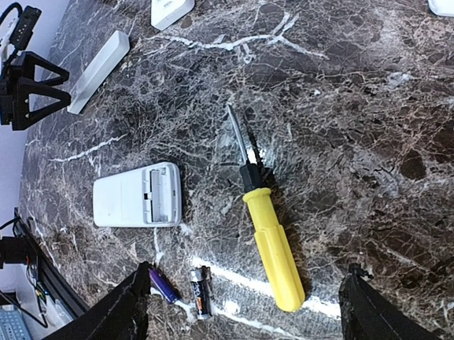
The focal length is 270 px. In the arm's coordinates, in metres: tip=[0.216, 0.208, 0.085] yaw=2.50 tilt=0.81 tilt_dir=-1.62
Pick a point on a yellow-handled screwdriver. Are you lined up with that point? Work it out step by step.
Yellow-handled screwdriver: pixel (281, 271)
Spot straight below the gripper: (307, 255)
Gap right in the picture ≈ -0.012 m
Gap up in the picture ≈ -0.008 m
Picture right, in the arm's axes = (cos(yaw), sin(yaw)) = (cos(2.50), sin(2.50)) = (-0.801, 0.598)
Picture up, in the arm's axes = (-sin(yaw), cos(yaw)) = (-0.598, -0.801)
Move = gap right × picture right + gap up × picture up = -0.012 × (-0.801, 0.598) + (-0.008) × (-0.598, -0.801) = (0.014, -0.001) m
New position = tip + move = (0.216, 0.208) + (0.014, -0.001) = (0.230, 0.207) m
Length of the move = √(0.014² + (-0.001)²) = 0.014 m
Lined up (within 0.02 m)? 0.014 < 0.02, so yes
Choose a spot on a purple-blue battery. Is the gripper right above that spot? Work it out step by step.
Purple-blue battery: pixel (162, 285)
Spot straight below the gripper: (307, 255)
Gap right in the picture ≈ -0.126 m
Gap up in the picture ≈ -0.040 m
Picture right, in the arm's axes = (cos(yaw), sin(yaw)) = (cos(2.50), sin(2.50)) = (-0.801, 0.598)
Picture up, in the arm's axes = (-sin(yaw), cos(yaw)) = (-0.598, -0.801)
Move = gap right × picture right + gap up × picture up = -0.126 × (-0.801, 0.598) + (-0.040) × (-0.598, -0.801) = (0.125, -0.043) m
New position = tip + move = (0.216, 0.208) + (0.125, -0.043) = (0.341, 0.165) m
Length of the move = √(0.125² + (-0.043)²) = 0.132 m
Lined up (within 0.02 m)? 0.132 ≥ 0.02, so no
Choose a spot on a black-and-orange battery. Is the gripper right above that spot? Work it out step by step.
Black-and-orange battery: pixel (201, 275)
Spot straight below the gripper: (307, 255)
Gap right in the picture ≈ -0.083 m
Gap up in the picture ≈ -0.022 m
Picture right, in the arm's axes = (cos(yaw), sin(yaw)) = (cos(2.50), sin(2.50)) = (-0.801, 0.598)
Picture up, in the arm's axes = (-sin(yaw), cos(yaw)) = (-0.598, -0.801)
Move = gap right × picture right + gap up × picture up = -0.083 × (-0.801, 0.598) + (-0.022) × (-0.598, -0.801) = (0.080, -0.032) m
New position = tip + move = (0.216, 0.208) + (0.080, -0.032) = (0.296, 0.176) m
Length of the move = √(0.080² + (-0.032)²) = 0.086 m
Lined up (within 0.02 m)? 0.086 ≥ 0.02, so no
